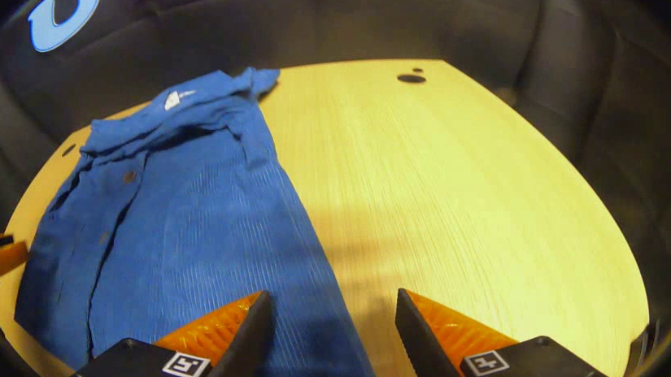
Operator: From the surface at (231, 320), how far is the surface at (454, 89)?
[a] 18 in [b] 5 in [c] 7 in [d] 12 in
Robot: [a]
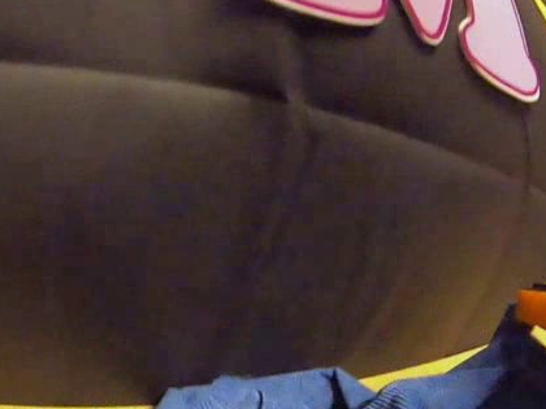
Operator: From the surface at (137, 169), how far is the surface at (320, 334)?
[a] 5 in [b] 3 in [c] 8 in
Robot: [c]
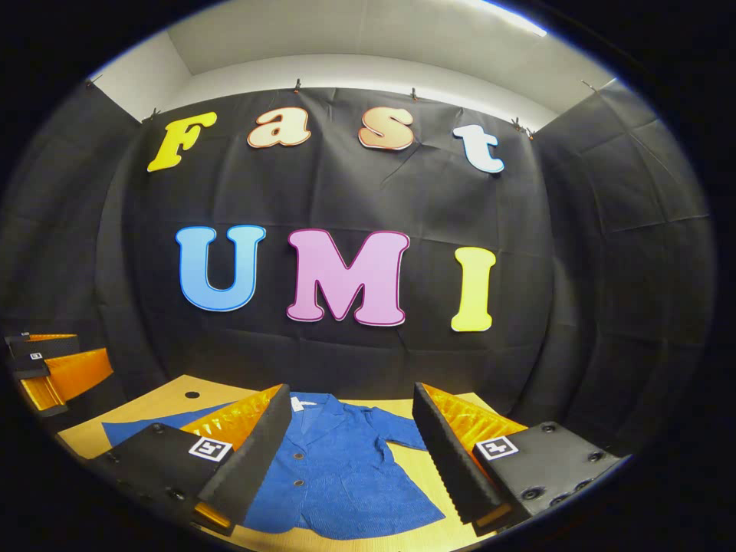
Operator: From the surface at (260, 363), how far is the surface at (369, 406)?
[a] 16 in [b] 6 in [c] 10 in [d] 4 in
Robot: [a]
